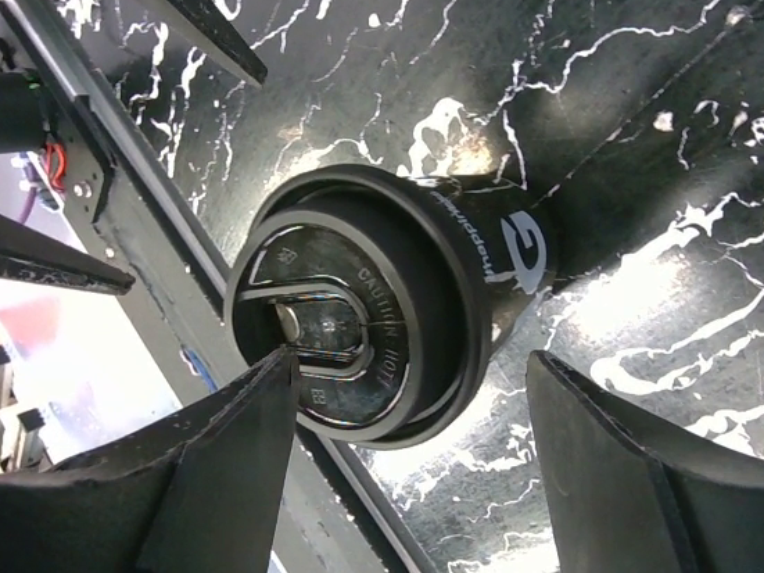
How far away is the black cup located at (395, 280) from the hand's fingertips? Approximately 2.4cm.
